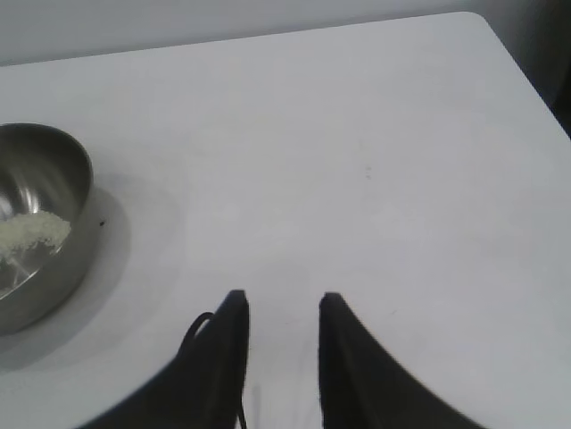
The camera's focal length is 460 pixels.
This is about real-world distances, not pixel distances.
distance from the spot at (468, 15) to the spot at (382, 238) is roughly 42 centimeters
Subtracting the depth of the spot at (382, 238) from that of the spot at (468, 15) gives 24 centimeters.
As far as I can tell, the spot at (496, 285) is 38 centimeters from the camera.
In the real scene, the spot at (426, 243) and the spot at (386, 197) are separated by 7 centimeters, point to point.
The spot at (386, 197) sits 46 centimeters from the camera.
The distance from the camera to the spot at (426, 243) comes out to 42 centimeters.
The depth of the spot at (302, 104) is 57 centimeters.
